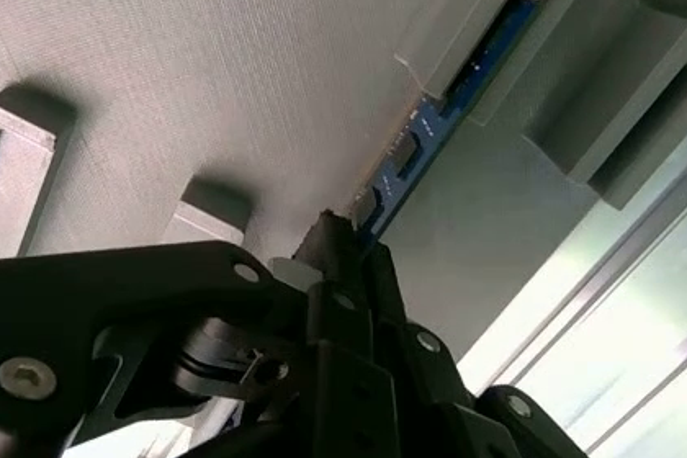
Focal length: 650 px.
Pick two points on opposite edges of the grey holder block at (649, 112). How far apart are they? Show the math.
Actual span ~ 2.4 cm
Edges: (596, 67), (681, 139)
Span in pixels = sqrt((681 - 596)**2 + (139 - 67)**2) = 111 px
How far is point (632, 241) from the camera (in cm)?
16.9
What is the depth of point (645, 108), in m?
0.13
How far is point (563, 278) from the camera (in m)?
0.17
